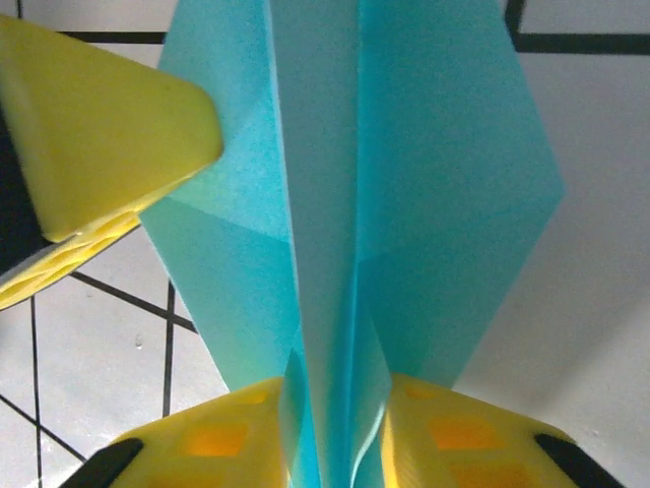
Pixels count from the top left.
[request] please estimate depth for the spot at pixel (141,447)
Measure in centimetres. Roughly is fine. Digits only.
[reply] 6
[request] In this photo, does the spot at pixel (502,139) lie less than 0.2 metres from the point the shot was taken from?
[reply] Yes
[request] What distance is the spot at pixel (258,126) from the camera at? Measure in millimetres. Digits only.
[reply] 92
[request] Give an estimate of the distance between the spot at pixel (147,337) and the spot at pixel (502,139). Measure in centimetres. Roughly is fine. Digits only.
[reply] 15
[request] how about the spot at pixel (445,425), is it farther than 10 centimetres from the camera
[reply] No
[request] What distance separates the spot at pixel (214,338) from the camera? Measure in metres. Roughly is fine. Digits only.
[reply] 0.11
